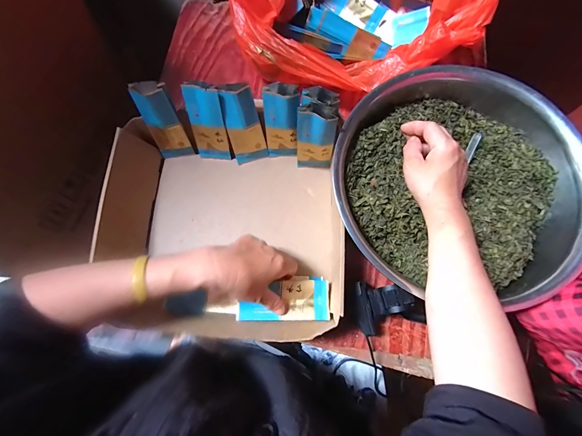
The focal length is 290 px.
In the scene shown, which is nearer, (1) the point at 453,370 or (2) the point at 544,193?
(1) the point at 453,370

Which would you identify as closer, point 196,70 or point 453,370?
point 453,370

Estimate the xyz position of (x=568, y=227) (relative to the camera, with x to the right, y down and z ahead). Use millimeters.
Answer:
(360, 12, 371)

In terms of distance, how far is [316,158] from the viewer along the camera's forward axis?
0.45 metres

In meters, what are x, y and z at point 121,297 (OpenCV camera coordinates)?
(-0.178, 0.083, 0.299)

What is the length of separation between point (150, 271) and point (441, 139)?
1.197ft

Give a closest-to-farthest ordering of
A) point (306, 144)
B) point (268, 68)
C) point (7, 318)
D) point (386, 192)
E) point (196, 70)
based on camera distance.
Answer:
point (7, 318) → point (386, 192) → point (306, 144) → point (268, 68) → point (196, 70)

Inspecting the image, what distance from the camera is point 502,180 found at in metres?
0.40

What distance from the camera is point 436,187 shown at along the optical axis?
334mm

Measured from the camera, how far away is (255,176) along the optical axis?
19.30 inches

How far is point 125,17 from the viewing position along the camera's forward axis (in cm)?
102.5

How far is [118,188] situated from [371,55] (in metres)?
0.47

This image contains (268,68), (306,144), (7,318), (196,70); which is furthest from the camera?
(196,70)

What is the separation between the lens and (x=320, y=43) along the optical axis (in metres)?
0.48

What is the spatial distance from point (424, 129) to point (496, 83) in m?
0.16

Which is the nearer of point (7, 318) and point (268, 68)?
point (7, 318)

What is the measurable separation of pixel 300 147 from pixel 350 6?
0.903ft

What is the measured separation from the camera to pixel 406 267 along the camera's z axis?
38.3cm

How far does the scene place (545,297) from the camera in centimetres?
33.8

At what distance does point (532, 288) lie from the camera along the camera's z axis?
35.0cm

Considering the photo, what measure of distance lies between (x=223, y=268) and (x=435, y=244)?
0.797 ft

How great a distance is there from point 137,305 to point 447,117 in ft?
1.57

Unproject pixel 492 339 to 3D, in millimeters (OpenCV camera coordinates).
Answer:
(190, 115, 269)
